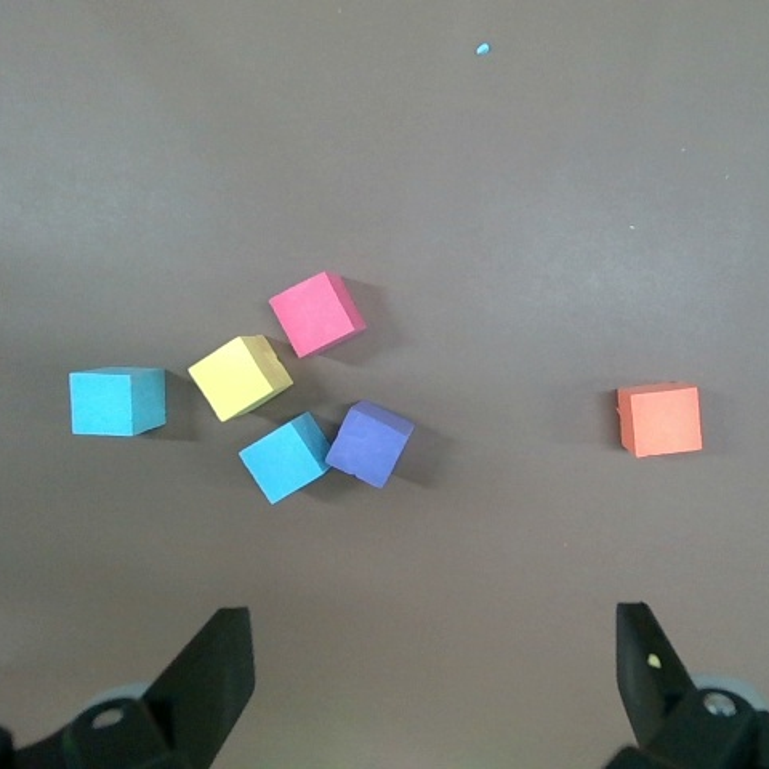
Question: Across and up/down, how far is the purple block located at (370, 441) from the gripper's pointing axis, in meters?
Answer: Left by 0.084 meters, down by 0.039 meters.

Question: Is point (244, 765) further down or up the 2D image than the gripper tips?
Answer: Down.

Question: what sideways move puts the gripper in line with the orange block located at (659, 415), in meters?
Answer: Right by 0.181 meters.

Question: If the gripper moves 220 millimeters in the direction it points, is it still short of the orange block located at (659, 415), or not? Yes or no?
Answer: Yes.

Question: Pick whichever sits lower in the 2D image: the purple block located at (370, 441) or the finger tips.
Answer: The finger tips.

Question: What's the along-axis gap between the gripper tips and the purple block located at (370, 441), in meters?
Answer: 0.414 meters.

